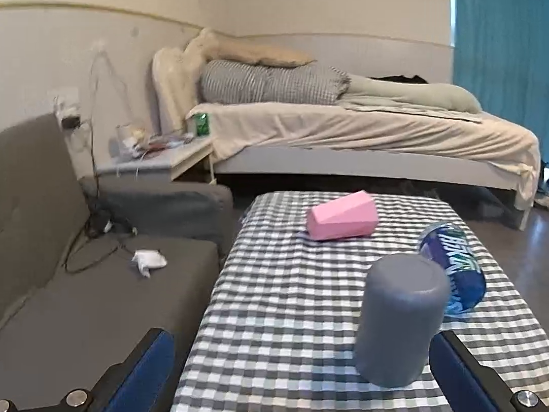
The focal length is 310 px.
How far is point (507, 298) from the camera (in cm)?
34.0
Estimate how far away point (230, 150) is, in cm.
151.4
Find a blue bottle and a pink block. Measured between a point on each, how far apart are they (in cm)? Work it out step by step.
Blue bottle: pixel (443, 242), depth ~ 33.6 cm
Pink block: pixel (350, 215), depth ~ 44.8 cm
Offset across the image ~ 10.1 cm
Depth offset = 44.8 - 33.6 = 11.2 cm
Distance = sqrt(offset across the image**2 + depth offset**2) = sqrt(10.1**2 + 11.2**2) = 15.1 cm
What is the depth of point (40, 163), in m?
0.669
